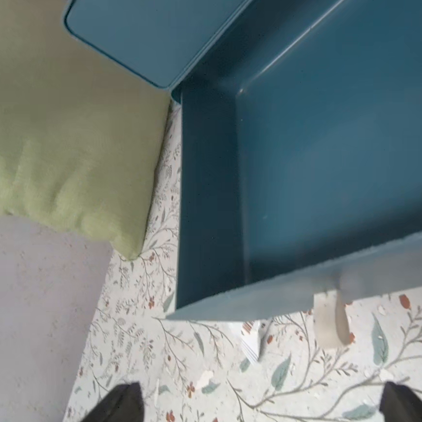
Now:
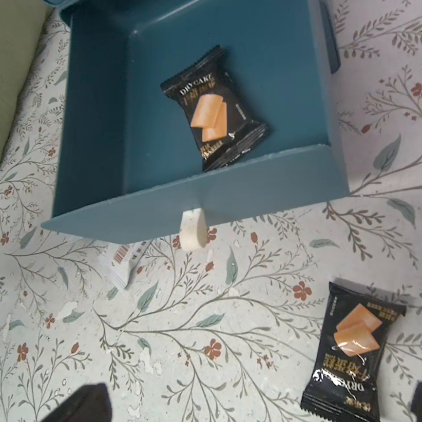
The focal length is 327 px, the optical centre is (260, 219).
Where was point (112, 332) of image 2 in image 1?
[248, 410]
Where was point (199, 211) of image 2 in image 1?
[334, 294]
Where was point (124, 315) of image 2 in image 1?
[259, 391]
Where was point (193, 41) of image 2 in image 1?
[301, 83]
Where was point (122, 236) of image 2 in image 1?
[247, 318]
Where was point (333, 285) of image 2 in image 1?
out of view
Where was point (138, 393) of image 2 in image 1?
out of view
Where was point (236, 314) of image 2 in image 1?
hidden
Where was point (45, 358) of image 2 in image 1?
out of view
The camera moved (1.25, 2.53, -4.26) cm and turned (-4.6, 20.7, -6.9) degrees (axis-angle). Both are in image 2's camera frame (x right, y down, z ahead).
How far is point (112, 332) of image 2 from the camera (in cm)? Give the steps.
In image 1: (248, 410)
Lens distortion: small, but non-square pixels can throw off triangulation
Depth by eye ≈ 32.5 cm
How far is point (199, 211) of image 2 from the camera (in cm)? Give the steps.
In image 1: (334, 294)
Lens distortion: small, but non-square pixels can throw off triangulation
Depth by eye ≈ 19.7 cm
